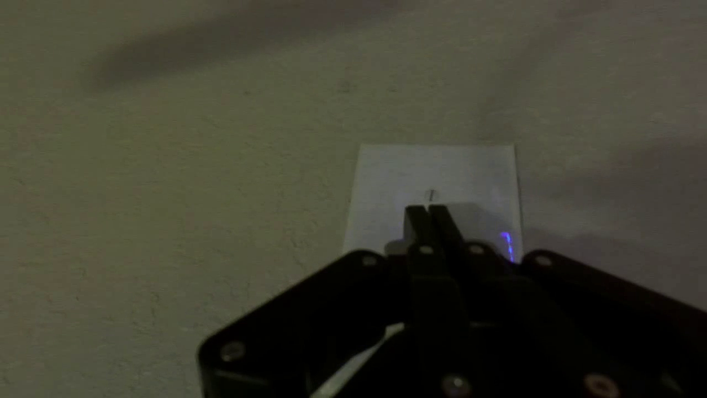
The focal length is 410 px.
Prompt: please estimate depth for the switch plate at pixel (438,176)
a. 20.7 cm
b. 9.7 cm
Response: a. 20.7 cm

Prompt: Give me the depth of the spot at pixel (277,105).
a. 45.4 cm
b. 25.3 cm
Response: b. 25.3 cm

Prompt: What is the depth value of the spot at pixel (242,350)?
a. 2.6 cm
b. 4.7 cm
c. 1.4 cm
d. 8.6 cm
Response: d. 8.6 cm

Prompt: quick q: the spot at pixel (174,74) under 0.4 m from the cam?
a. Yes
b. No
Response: a. Yes

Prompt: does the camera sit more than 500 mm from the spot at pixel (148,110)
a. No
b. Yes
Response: a. No

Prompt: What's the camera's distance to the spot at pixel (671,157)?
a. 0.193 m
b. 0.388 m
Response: a. 0.193 m

